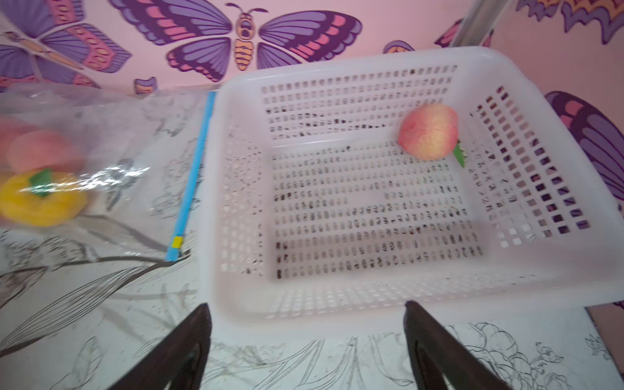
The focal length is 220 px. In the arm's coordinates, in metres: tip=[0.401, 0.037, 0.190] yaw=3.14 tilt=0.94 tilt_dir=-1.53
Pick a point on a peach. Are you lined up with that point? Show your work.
Peach: at (427, 133)
Where the gripper would land if lowered straight down: (313, 315)
Gap right in the picture ≈ 0.142 m
Gap up in the picture ≈ 0.187 m
Picture right, in the arm's axes = (cos(yaw), sin(yaw)) = (cos(3.14), sin(3.14)) = (-1.000, 0.002)
Picture up, in the arm's axes = (-sin(yaw), cos(yaw)) = (-0.002, -1.000)
Move = gap right × picture right + gap up × picture up = 0.142 × (-1.000, 0.002) + 0.187 × (-0.002, -1.000) = (-0.142, -0.187) m
New position = tip + move = (0.401, 0.037) + (-0.142, -0.187) = (0.259, -0.150) m
Distance to move = √((-0.142)² + (-0.187)²) = 0.235 m
Lined up (within 0.02 m)? 0.235 ≥ 0.02, so no
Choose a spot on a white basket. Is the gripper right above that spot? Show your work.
White basket: at (343, 228)
Where the gripper would land if lowered straight down: (313, 315)
Gap right in the picture ≈ 0.037 m
Gap up in the picture ≈ 0.095 m
Picture right, in the arm's axes = (cos(yaw), sin(yaw)) = (cos(3.14), sin(3.14)) = (-1.000, 0.002)
Picture up, in the arm's axes = (-sin(yaw), cos(yaw)) = (-0.002, -1.000)
Move = gap right × picture right + gap up × picture up = 0.037 × (-1.000, 0.002) + 0.095 × (-0.002, -1.000) = (-0.037, -0.095) m
New position = tip + move = (0.401, 0.037) + (-0.037, -0.095) = (0.364, -0.058) m
Distance to move = √((-0.037)² + (-0.095)²) = 0.102 m
Lined up (within 0.02 m)? 0.102 ≥ 0.02, so no
